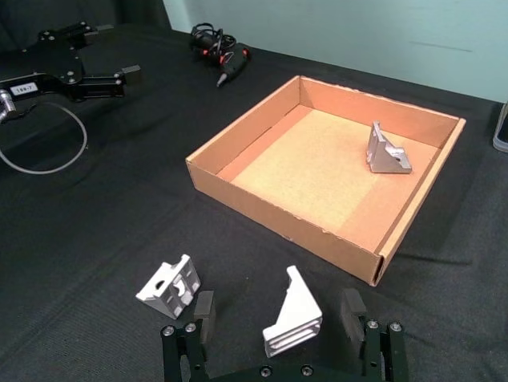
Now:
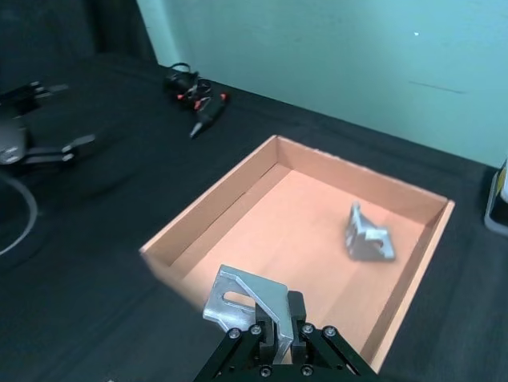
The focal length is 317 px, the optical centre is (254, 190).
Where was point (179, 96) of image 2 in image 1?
[205, 52]
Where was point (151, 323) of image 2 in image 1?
[196, 223]
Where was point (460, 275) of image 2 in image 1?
[470, 183]
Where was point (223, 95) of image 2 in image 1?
[244, 52]
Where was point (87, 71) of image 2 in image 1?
[112, 39]
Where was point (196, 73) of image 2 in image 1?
[220, 30]
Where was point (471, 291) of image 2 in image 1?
[480, 194]
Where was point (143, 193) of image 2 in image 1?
[177, 131]
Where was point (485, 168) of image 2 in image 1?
[493, 105]
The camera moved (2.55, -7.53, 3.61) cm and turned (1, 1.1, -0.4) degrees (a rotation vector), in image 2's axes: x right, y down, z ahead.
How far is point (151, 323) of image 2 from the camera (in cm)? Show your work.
Same point in image 1: (196, 223)
Lens distortion: small
Corrected for the turn = (196, 223) rotated by (-1, -1.1, 0.4) degrees = (189, 228)
Disparity in y = 228 − 323 = -95 px
Pixels from centre = 228 − 190 = 38 px
Depth = (focal length × move down − pixels from centre × move ahead) / disparity = (317 × (-7.53) − 38 × 3.61) / (-95) = (-2387.01 − 137.18) / (-95) = -2524.19 / (-95) = 26.6 cm
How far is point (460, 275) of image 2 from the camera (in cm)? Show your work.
Same point in image 1: (470, 183)
Lens distortion: small
Corrected for the turn = (470, 183) rotated by (-1, -1.1, 0.4) degrees = (461, 190)
Disparity in y = 190 − 275 = -85 px
Pixels from centre = 190 − 190 = 0 px
Depth = (focal length × move down − pixels from centre × move ahead) / disparity = (317 × (-7.53) − 0 × 3.61) / (-85) = (-2387.01 − 0) / (-85) = -2387.01 / (-85) = 28.1 cm
